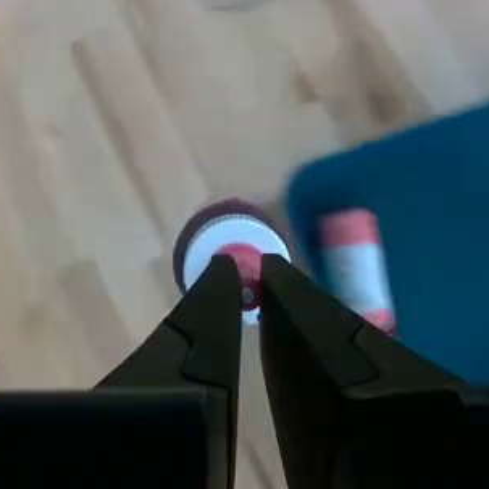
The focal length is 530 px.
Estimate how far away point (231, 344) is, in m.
0.070
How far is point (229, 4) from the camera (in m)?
0.344
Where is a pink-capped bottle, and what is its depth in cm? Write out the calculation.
Position in the image: (349, 229)
Edge pixels: (327, 280), (384, 269)
Size in pixels = sqrt((384 - 327)^2 + (280 - 269)^2) = 58 px
Real size ≈ 3.2 cm
Depth = focal length * real size / size in pixels = 530 * 3.2 / 58 = 29.2 cm
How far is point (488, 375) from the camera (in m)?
0.310
